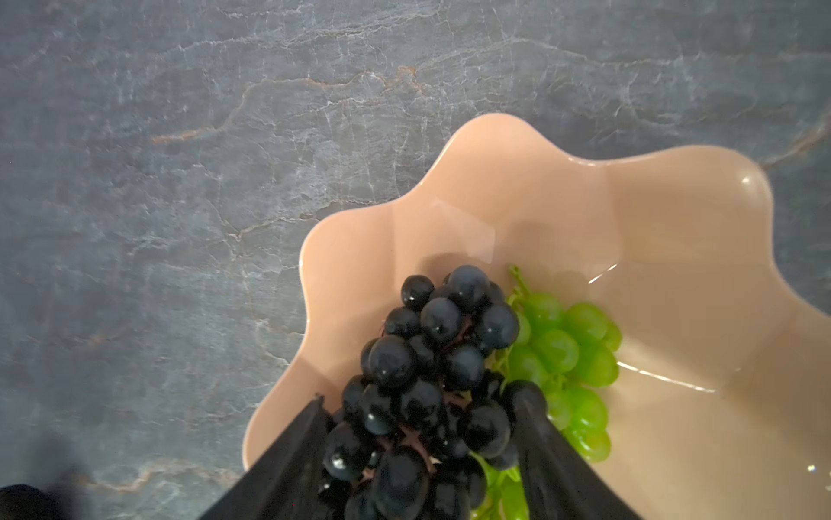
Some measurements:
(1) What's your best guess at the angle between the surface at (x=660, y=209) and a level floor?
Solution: 51 deg.
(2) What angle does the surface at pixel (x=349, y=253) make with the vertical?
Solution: 38 deg.
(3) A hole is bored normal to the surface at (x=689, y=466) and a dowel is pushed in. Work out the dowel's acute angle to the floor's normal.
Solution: 36 deg.
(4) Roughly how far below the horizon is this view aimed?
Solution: 76 deg.
